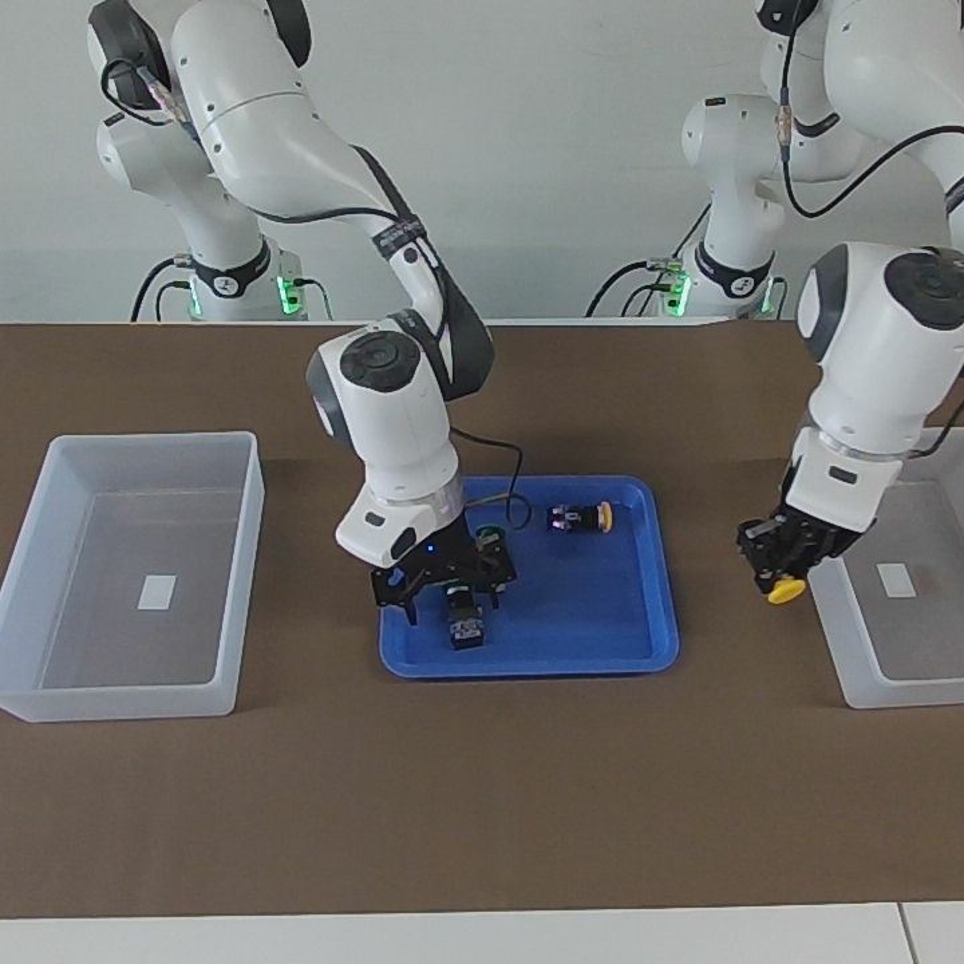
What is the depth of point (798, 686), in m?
0.919
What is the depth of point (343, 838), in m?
0.814
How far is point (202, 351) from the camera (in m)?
1.202
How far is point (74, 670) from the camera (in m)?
0.907
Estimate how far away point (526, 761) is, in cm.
86.2
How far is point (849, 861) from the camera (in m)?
0.809
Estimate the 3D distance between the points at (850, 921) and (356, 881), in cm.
47.2
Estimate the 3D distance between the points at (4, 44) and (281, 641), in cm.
129.0
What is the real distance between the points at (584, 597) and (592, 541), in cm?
7.9
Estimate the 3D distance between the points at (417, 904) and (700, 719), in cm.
35.0
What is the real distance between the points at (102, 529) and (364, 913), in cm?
55.9
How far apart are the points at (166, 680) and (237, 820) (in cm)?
17.8
